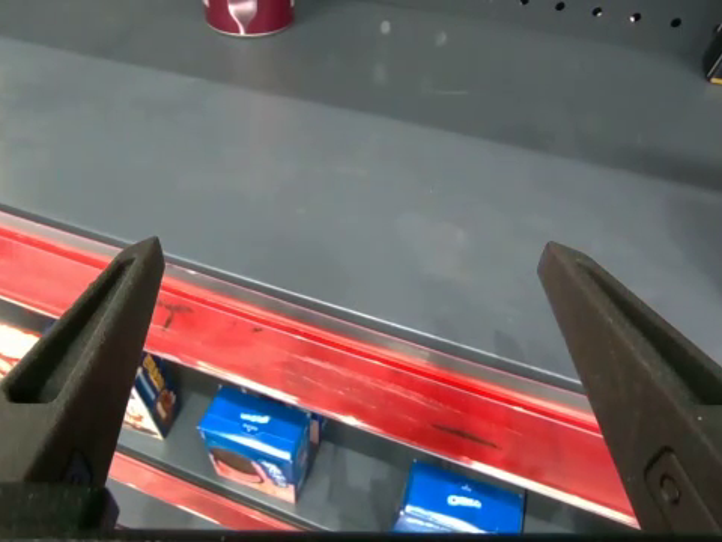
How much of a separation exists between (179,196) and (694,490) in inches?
8.36

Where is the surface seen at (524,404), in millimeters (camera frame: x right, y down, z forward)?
(59, 49, 188)

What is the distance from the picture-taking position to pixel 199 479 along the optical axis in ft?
1.687

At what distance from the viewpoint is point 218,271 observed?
0.668 feet

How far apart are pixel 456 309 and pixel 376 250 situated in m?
0.042

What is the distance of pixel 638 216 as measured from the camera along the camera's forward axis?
0.246m

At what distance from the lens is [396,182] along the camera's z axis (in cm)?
24.6

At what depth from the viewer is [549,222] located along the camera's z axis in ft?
0.782

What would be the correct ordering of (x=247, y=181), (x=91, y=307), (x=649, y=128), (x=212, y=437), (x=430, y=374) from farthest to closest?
(x=212, y=437) > (x=649, y=128) > (x=247, y=181) > (x=430, y=374) > (x=91, y=307)

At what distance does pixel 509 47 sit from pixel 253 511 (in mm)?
480

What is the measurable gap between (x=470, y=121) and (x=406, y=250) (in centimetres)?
10.3

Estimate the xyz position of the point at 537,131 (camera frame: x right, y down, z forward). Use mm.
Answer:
(95, -76, 279)

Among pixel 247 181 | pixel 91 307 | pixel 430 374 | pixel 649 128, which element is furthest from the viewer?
pixel 649 128

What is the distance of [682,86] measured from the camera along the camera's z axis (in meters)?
0.317

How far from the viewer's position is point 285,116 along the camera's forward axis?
269 millimetres

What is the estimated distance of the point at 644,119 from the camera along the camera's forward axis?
0.294 m

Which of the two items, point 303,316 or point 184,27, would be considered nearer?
point 303,316

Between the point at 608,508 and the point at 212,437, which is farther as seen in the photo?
the point at 212,437

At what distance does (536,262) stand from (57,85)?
0.903ft

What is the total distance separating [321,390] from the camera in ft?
0.683

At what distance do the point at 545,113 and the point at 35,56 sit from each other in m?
0.305

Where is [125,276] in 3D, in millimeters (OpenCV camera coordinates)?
(-49, 1, 99)

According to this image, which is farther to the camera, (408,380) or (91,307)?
(408,380)
